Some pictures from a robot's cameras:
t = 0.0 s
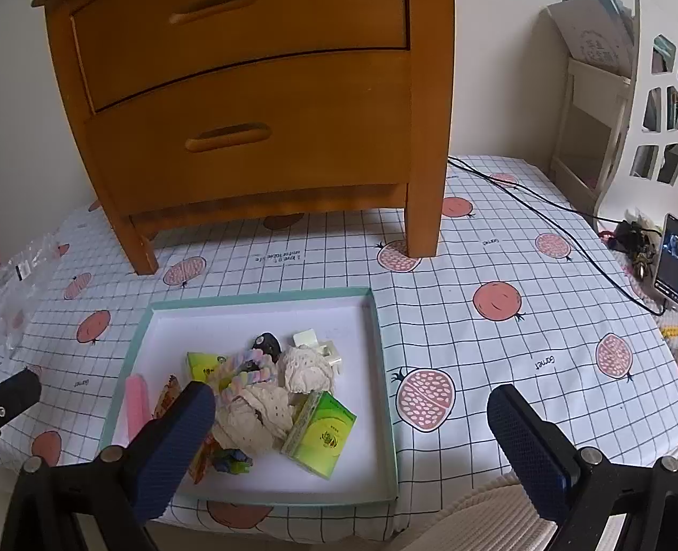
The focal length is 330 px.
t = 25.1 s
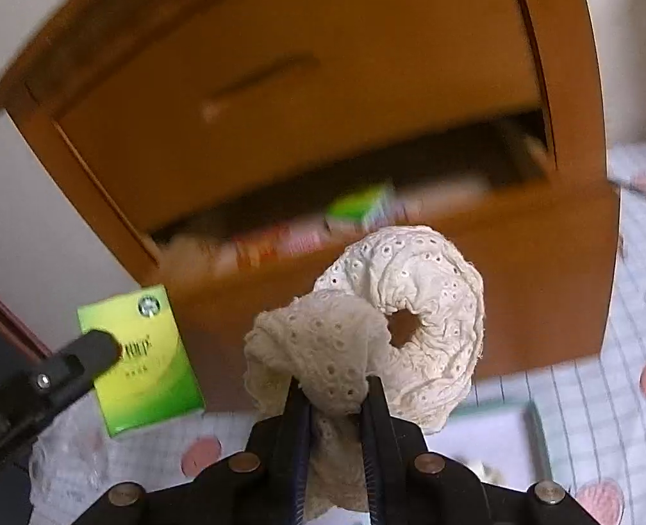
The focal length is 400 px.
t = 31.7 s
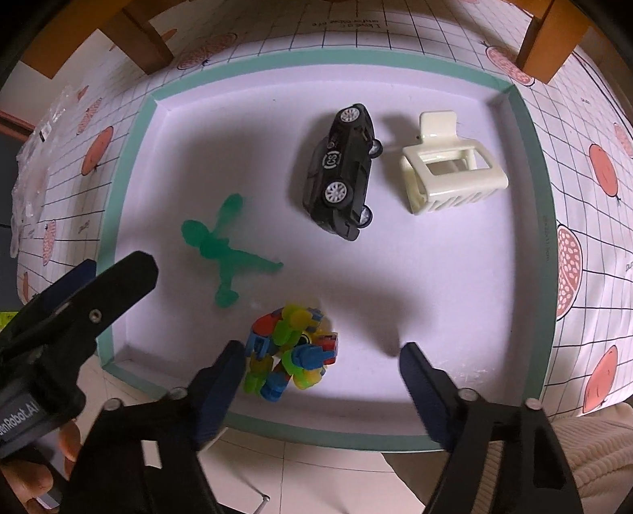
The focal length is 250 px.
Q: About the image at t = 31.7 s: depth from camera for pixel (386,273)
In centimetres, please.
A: 13.0 cm
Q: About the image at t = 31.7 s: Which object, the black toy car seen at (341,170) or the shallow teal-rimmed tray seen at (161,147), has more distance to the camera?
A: the shallow teal-rimmed tray
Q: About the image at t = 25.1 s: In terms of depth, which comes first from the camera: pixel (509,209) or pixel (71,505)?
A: pixel (509,209)
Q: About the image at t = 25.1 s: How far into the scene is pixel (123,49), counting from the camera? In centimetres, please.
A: 23.4 cm
